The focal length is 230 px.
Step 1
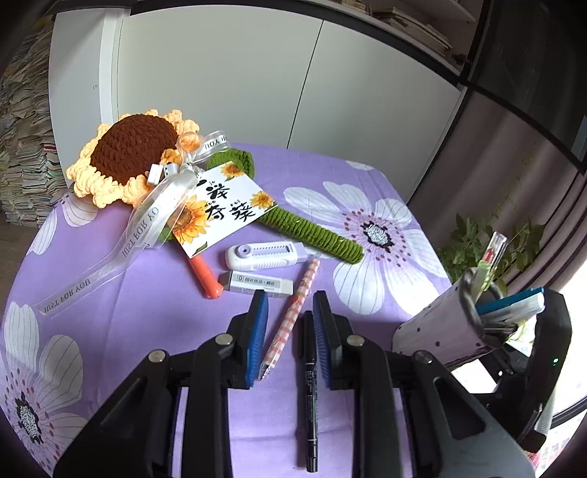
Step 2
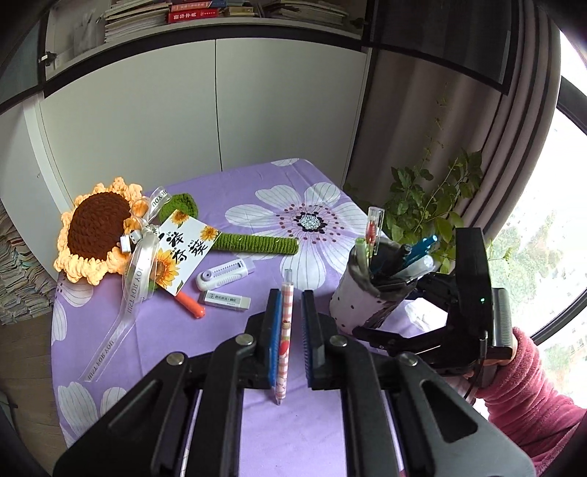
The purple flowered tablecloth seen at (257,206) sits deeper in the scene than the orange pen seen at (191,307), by 149 mm.
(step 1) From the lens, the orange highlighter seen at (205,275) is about 181 mm away.
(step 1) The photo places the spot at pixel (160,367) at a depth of 58 mm.
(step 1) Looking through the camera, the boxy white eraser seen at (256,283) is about 191 mm away.
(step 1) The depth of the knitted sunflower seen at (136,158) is 202 mm.
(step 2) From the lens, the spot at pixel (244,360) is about 73 mm away.
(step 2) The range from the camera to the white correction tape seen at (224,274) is 269 mm.
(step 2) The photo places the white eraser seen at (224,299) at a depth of 250 mm.
